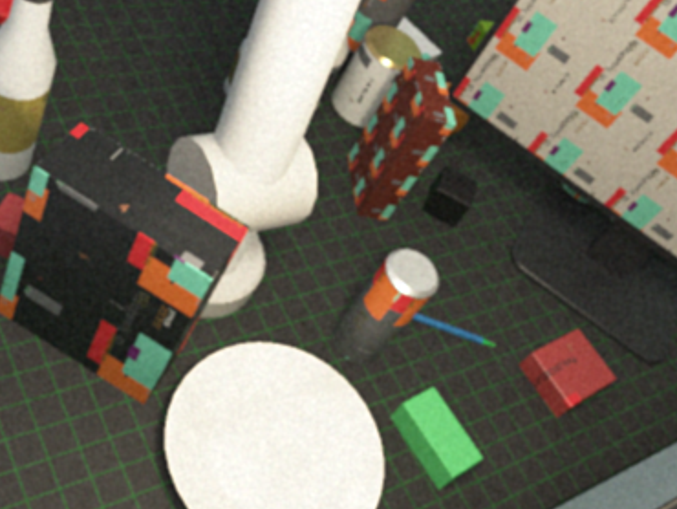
Between the can located at [385, 306] and the box located at [568, 372], what's closest to the camera?
can

What distance separates the block located at [436, 438] from the camera? [m] Just the number.
0.899

What is the depth value of the surface at [635, 8]? [m] Just the number.
0.944

closer one? the surface at [337, 444] / the surface at [70, 74]
surface at [337, 444]

Estimate the distance that separates the can located at [385, 306] and the box located at [568, 372]. [m] Just the number.
0.261

